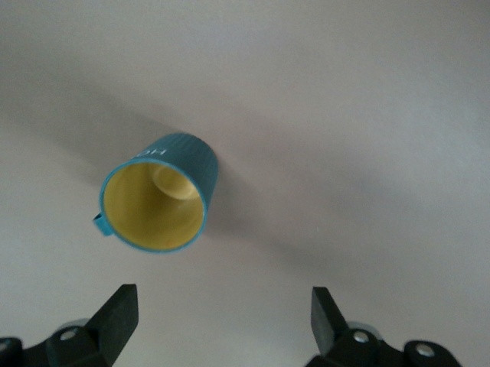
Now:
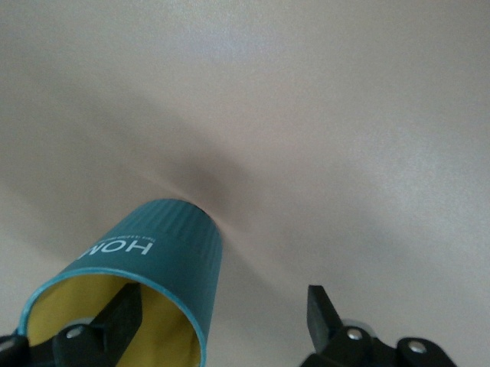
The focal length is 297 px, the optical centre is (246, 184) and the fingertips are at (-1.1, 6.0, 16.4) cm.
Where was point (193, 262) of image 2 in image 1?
[194, 162]
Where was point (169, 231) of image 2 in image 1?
[176, 145]
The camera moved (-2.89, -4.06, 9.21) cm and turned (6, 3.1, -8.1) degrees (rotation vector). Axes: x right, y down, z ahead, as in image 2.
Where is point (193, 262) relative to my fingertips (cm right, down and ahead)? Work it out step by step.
Same point in image 1: (194, 162)
Lens distortion: small
Without the rotation = (194, 162) rotated by (-6, -3.1, 8.1) degrees = (179, 185)
Parallax in y = 185 - 262 = -77 px
Pixels from centre = 185 - 184 = 1 px
Depth = (focal length * move down - pixels from centre * move ahead) / parallax = (297 * (-4.06) - 1 * 9.21) / (-77) = (-1205.82 - 9.21) / (-77) = -1215.03 / (-77) = 15.8 cm
Right of the camera = (x - centre x) * depth / focal length = (193 - 246) * 15.8 / 297 = -2.8 cm
Down from the camera = (y - centre y) * depth / focal length = (262 - 184) * 15.8 / 297 = 4.1 cm
From the fingertips = (right, down, depth) - fingertips = (-2.8, 4.1, 15.8) - (-1.1, 6.0, 16.4) = (-1.7, -1.9, -0.6) cm
Would the fingertips close on that exact spot? no
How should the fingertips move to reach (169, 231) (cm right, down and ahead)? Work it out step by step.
Same point in image 1: (176, 145)
Lens distortion: small
Without the rotation = (176, 145) rotated by (-6, -3.1, 8.1) degrees = (164, 165)
Parallax in y = 165 - 231 = -66 px
Pixels from centre = 165 - 184 = -19 px
Depth = (focal length * move down - pixels from centre * move ahead) / parallax = (297 * (-4.06) - (-19) * 9.21) / (-66) = (-1205.82 - (-174.99)) / (-66) = -1030.83 / (-66) = 15.6 cm
Right of the camera = (x - centre x) * depth / focal length = (169 - 246) * 15.6 / 297 = -4.0 cm
Down from the camera = (y - centre y) * depth / focal length = (231 - 184) * 15.6 / 297 = 2.5 cm
From the fingertips = (right, down, depth) - fingertips = (-4.0, 2.5, 15.6) - (-1.1, 6.0, 16.4) = (-2.9, -3.5, -0.8) cm
Would the fingertips close on that exact spot? no
